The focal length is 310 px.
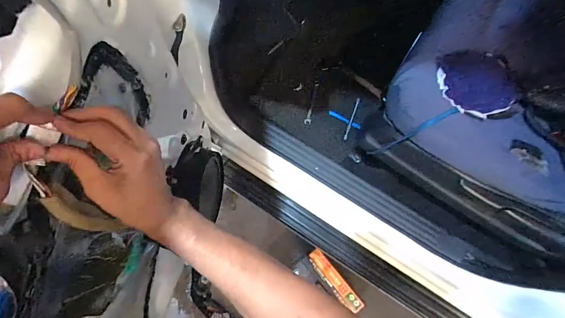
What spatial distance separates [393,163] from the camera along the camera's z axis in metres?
0.820

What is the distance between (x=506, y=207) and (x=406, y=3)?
606 mm

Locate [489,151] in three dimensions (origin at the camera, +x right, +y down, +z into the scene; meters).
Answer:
(0.506, -0.017, 0.750)

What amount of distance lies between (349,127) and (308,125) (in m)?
0.125

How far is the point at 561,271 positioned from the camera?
0.732 metres

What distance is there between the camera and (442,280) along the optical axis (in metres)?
0.861

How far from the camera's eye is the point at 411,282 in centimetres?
92.8

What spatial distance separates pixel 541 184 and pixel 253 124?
74.3 centimetres

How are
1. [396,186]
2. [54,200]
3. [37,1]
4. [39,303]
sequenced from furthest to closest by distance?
[396,186], [39,303], [54,200], [37,1]

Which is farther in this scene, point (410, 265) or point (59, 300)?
point (410, 265)

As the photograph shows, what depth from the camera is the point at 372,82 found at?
0.970m

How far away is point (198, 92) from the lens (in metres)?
0.774

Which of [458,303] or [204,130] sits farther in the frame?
[458,303]

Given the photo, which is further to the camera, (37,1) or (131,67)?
(131,67)

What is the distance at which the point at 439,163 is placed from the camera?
2.313 feet

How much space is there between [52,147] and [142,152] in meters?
0.080

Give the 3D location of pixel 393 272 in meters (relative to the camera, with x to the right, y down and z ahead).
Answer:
(0.338, 0.346, 0.936)

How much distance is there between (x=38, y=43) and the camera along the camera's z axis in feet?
0.910

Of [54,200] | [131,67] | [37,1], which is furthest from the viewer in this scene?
[131,67]

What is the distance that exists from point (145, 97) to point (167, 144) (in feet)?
0.497

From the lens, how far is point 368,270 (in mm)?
970

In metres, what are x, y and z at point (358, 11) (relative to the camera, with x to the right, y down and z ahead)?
(0.232, -0.452, 0.943)

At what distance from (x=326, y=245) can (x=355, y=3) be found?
2.515ft
